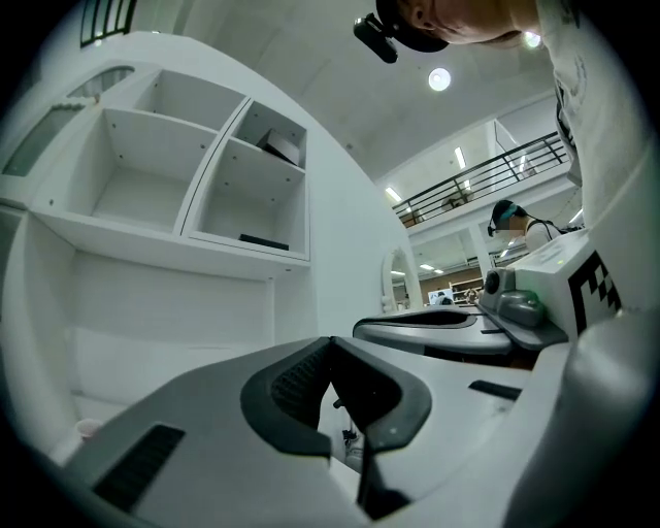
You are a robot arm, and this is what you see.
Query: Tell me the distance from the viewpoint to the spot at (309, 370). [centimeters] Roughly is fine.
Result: Approximately 8cm.
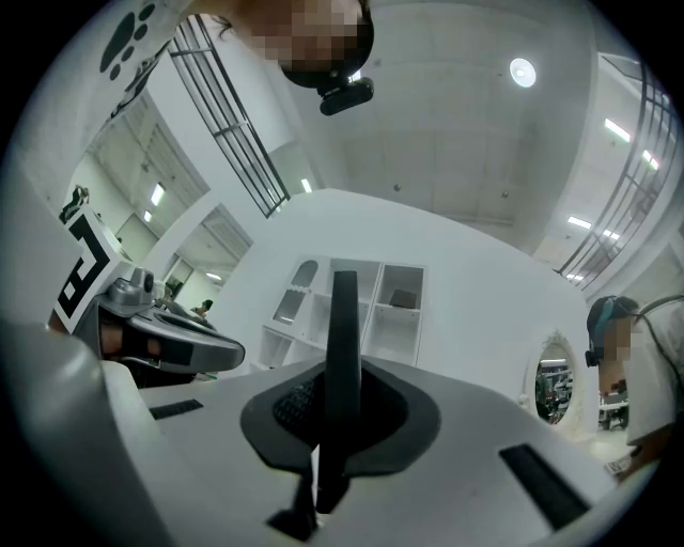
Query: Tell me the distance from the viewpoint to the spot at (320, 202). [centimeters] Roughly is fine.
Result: Approximately 276cm.
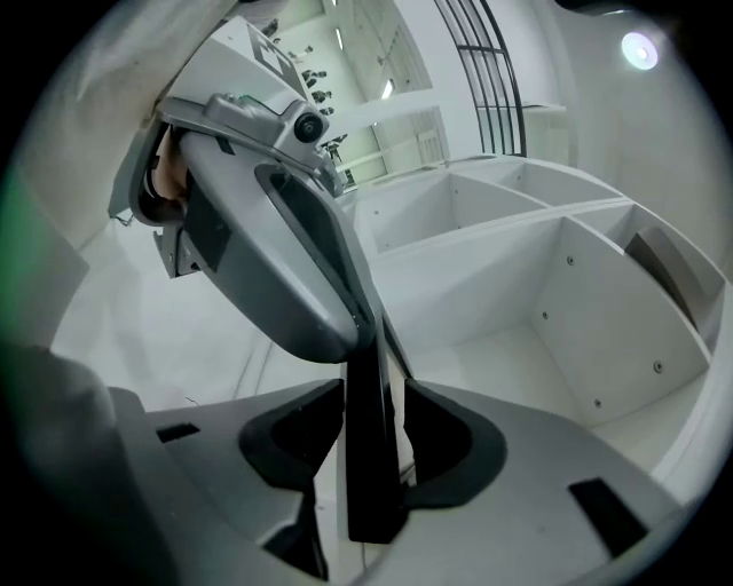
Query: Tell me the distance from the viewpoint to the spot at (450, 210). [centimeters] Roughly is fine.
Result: Approximately 58cm.
